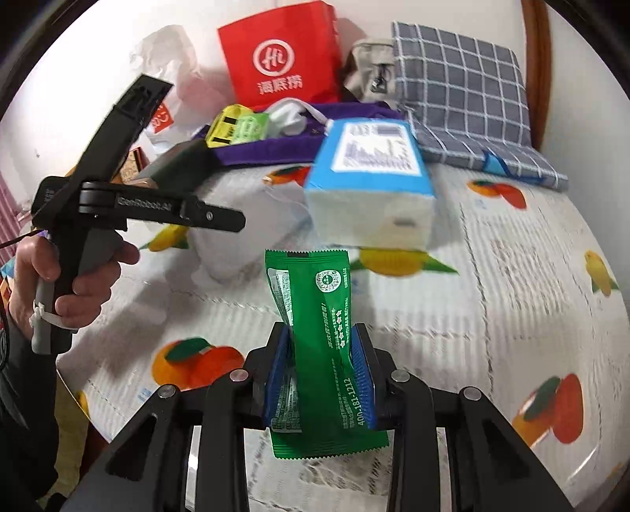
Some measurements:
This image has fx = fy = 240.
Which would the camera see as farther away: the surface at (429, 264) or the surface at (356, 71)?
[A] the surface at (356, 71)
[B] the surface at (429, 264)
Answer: A
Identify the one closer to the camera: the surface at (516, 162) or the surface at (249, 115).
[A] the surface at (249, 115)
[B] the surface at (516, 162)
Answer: B
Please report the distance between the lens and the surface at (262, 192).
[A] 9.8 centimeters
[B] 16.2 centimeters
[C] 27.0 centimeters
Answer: C
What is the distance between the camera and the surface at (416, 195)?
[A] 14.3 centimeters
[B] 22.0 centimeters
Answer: A
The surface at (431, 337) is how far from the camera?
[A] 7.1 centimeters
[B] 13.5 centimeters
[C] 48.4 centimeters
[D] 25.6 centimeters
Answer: B
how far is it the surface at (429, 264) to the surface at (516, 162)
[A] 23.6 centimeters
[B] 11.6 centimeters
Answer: A
